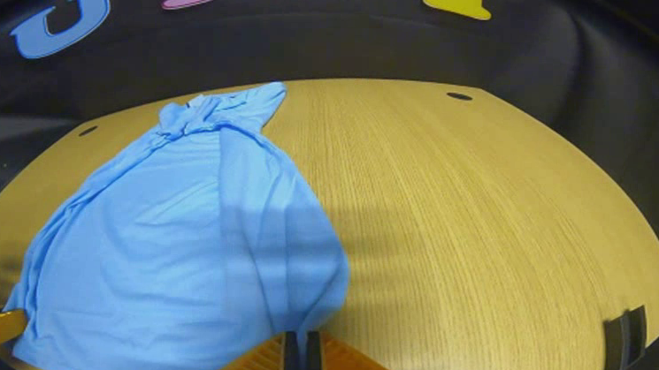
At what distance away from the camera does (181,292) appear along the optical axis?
0.151 meters

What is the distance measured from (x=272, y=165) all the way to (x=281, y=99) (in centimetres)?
26.8

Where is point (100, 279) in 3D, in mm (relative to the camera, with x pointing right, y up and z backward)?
(-198, -80, -151)

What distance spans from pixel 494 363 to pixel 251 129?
39.1cm

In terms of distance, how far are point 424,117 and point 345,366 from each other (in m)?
0.417

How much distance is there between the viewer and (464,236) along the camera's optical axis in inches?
7.65

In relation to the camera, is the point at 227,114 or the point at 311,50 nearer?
the point at 227,114

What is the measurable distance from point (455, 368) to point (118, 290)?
25.4cm

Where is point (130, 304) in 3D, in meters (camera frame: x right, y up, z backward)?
(-0.148, -0.092, -0.137)

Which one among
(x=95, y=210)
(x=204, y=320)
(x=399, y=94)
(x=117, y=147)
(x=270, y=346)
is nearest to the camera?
(x=270, y=346)

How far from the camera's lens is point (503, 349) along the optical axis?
11.1cm

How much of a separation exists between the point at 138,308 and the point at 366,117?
1.289 feet

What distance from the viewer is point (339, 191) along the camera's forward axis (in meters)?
0.243

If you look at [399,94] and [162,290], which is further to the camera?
[399,94]

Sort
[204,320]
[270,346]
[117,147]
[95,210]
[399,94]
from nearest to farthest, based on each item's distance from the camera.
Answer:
[270,346] → [204,320] → [95,210] → [117,147] → [399,94]

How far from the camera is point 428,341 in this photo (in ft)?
0.413

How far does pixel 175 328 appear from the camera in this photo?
12.8 cm

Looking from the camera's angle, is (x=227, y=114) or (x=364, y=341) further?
(x=227, y=114)

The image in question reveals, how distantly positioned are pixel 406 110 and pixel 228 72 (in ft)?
1.510

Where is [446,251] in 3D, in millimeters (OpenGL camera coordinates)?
(90, -52, -183)

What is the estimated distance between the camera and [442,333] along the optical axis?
129mm

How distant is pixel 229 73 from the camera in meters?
0.605

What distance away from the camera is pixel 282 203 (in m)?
0.226
